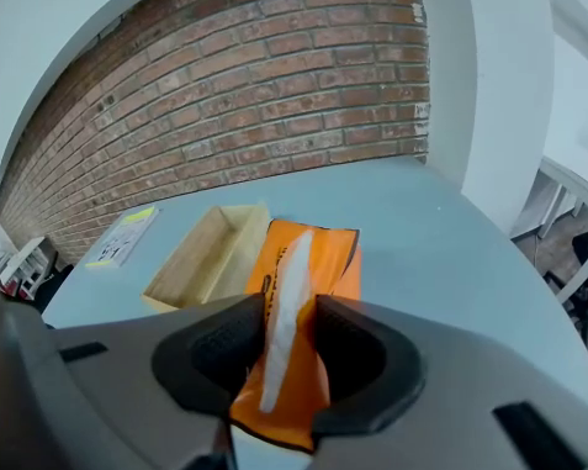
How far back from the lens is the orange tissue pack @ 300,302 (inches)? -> 4.2
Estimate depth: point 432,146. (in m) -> 0.503
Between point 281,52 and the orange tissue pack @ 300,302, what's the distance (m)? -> 0.579
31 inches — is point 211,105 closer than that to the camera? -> Yes.
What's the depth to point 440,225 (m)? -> 0.309
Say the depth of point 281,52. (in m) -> 0.356
